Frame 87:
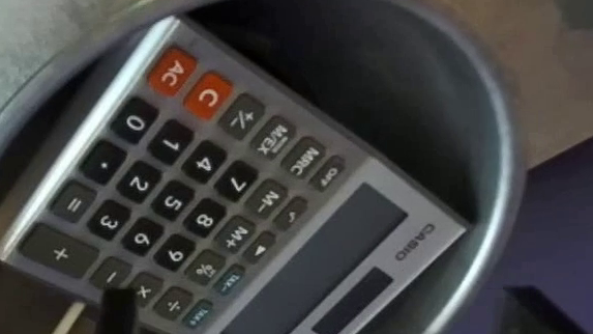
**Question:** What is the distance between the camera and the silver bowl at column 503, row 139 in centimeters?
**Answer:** 26.1

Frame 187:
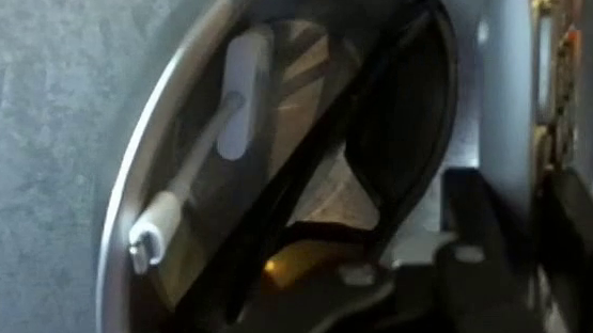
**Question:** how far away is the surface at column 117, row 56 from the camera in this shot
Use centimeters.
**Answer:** 22.7

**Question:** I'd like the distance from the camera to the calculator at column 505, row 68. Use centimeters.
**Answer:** 15.5

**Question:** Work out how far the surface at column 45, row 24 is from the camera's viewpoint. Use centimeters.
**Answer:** 21.3

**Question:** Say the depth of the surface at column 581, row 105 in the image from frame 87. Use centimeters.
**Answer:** 37.4

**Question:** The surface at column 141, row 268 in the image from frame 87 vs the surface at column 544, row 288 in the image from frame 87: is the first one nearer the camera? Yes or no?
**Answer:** Yes.

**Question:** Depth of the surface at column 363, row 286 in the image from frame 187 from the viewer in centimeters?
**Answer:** 11.8

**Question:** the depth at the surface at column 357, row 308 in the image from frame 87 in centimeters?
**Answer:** 29.7

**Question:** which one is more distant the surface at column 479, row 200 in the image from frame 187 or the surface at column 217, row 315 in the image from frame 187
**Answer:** surface at column 217, row 315 in the image from frame 187

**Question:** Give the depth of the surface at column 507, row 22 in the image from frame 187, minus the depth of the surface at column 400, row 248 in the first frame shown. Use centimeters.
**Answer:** -13.6

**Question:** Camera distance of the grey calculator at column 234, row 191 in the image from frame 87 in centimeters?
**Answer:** 25.5

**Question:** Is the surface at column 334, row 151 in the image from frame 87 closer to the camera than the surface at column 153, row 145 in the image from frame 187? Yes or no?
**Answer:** No.

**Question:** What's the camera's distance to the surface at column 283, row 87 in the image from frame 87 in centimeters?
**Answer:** 24.3

